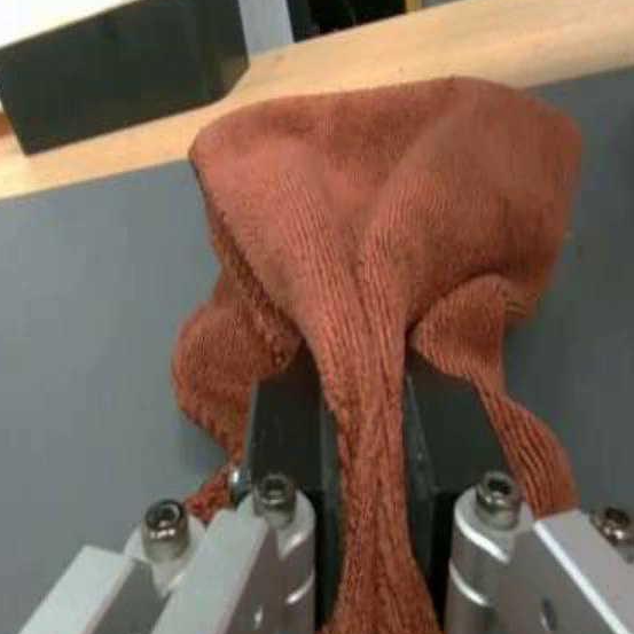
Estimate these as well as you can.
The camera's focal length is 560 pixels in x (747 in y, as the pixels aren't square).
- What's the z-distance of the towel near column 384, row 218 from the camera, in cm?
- About 13.5 cm
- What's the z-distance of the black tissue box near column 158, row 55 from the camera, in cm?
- About 52.3 cm
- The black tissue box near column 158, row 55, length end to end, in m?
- About 0.249 m
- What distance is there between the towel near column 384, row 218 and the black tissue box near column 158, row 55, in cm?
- About 45.7 cm
